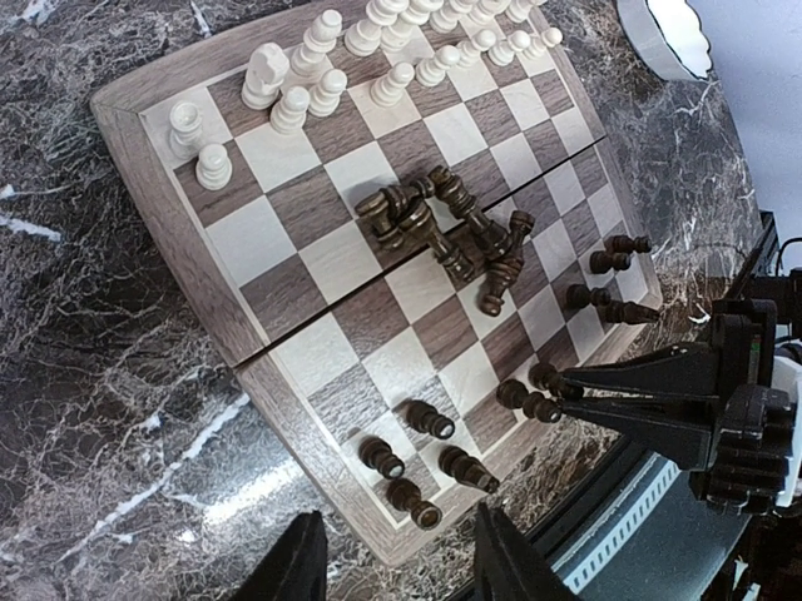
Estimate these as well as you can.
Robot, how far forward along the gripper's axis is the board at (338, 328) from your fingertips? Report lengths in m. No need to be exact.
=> 0.11 m.
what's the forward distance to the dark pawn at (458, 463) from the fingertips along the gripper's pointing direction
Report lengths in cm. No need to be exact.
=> 9 cm.
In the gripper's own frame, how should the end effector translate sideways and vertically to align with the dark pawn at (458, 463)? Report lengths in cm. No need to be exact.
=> 3 cm right, 7 cm down.
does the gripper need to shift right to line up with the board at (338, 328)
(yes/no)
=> No.
